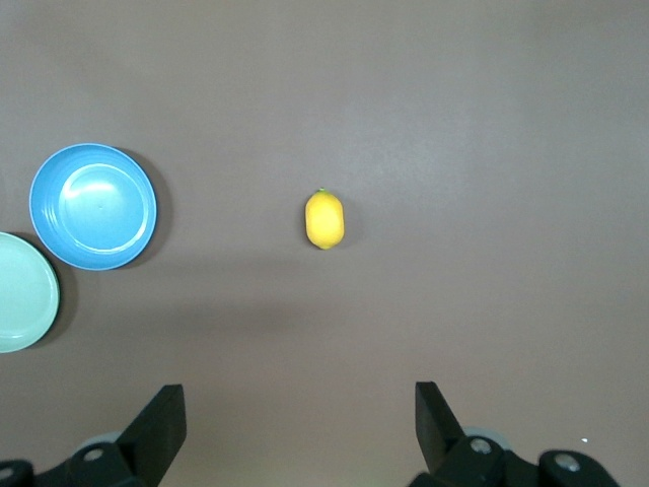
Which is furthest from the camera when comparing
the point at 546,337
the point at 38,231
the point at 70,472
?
the point at 546,337

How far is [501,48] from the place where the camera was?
602 mm

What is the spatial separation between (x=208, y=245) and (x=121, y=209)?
0.148 meters

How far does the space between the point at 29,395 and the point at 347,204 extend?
2.068 ft

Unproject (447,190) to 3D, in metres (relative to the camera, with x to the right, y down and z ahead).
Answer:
(0.193, -0.088, 0.626)

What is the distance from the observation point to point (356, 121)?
2.017 feet

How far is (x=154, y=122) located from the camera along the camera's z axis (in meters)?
0.615

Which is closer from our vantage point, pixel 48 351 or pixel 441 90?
pixel 441 90

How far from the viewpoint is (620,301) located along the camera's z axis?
64.6cm

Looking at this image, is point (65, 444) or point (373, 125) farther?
point (65, 444)

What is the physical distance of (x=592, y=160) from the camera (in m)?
0.621

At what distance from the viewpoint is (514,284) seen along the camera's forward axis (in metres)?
0.643

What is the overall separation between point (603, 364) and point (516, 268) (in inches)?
9.02

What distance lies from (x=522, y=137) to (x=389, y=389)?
464 millimetres

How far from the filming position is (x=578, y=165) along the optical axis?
0.622m

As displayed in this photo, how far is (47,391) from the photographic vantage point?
66.5 centimetres

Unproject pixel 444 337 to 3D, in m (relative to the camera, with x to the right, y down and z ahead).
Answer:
(0.196, 0.154, 0.653)
